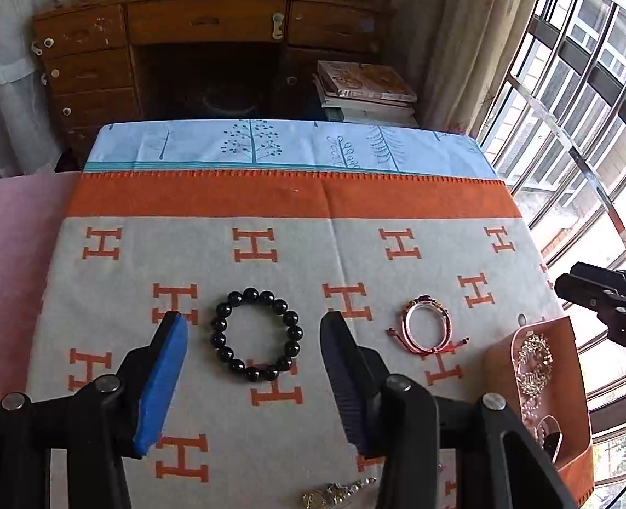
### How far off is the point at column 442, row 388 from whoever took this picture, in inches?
12.3 in

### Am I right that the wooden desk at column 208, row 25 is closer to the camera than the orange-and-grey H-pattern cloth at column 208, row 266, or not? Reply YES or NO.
NO

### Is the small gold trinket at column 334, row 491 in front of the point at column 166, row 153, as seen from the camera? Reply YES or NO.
YES

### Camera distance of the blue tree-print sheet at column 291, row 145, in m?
0.464 m

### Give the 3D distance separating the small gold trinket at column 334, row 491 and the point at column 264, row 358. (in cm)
14.4 cm

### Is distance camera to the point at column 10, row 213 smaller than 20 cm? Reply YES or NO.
NO

